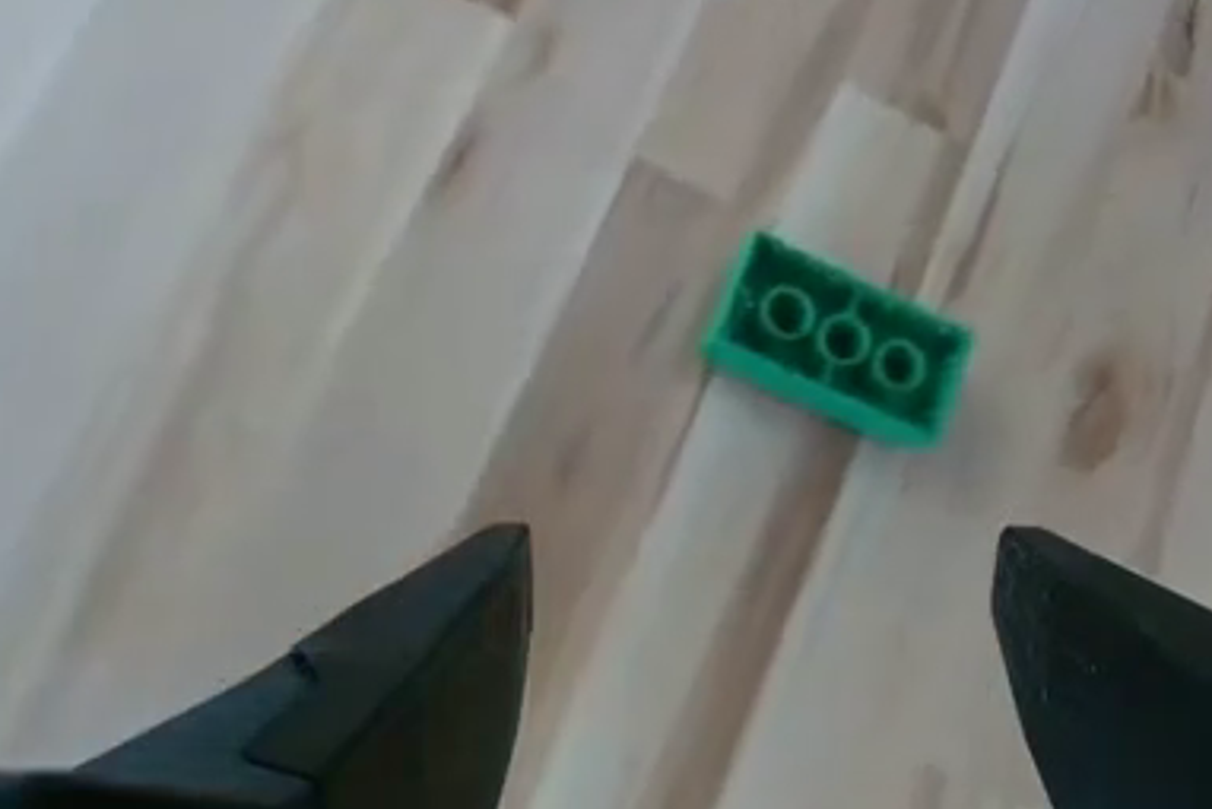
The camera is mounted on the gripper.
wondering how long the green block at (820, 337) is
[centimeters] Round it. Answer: 7 cm
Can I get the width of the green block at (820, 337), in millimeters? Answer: 35 mm
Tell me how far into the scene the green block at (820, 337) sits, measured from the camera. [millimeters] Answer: 258 mm
